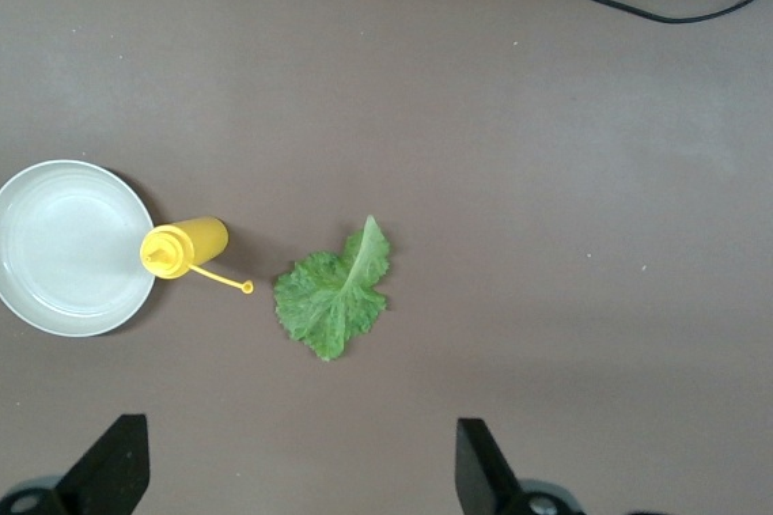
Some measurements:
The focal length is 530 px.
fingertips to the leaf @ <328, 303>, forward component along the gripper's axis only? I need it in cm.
42.3cm
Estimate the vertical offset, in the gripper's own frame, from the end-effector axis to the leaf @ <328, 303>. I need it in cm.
down by 6.3cm
